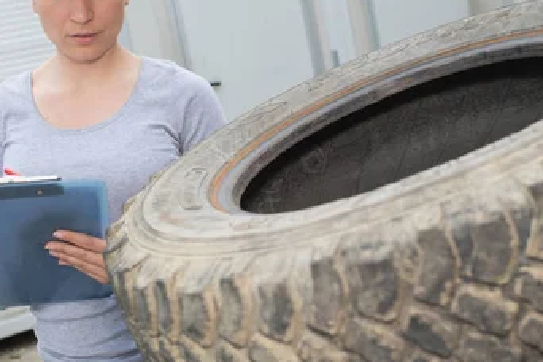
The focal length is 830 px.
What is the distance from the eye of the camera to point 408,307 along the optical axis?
740 mm

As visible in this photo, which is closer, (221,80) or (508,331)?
(508,331)

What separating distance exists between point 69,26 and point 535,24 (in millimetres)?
787

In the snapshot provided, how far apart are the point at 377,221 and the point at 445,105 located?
2.41 ft

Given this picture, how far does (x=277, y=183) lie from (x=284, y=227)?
0.55 m

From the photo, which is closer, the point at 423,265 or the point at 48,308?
the point at 423,265

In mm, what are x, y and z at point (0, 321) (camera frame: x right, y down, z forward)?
(-1382, 717, 4193)

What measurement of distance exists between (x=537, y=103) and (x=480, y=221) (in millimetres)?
741

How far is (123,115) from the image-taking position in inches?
59.0

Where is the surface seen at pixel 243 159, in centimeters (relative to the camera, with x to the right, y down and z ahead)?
(-4, -3, 131)

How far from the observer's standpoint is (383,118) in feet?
4.83

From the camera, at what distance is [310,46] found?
17.0ft

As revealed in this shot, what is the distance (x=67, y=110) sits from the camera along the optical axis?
151 cm

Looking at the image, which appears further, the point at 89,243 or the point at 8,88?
the point at 8,88

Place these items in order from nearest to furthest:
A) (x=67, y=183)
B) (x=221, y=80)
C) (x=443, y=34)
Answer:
(x=67, y=183), (x=443, y=34), (x=221, y=80)

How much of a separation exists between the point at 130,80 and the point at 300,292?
88 centimetres

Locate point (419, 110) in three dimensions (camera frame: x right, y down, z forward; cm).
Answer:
(26, -12, 147)

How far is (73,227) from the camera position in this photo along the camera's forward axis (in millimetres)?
1258

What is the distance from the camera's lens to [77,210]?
4.01ft

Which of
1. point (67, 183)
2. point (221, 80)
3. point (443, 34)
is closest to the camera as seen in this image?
point (67, 183)

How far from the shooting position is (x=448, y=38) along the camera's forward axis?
4.65 ft

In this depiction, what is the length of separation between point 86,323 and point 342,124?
0.57 meters

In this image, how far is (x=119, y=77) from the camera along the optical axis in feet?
5.09
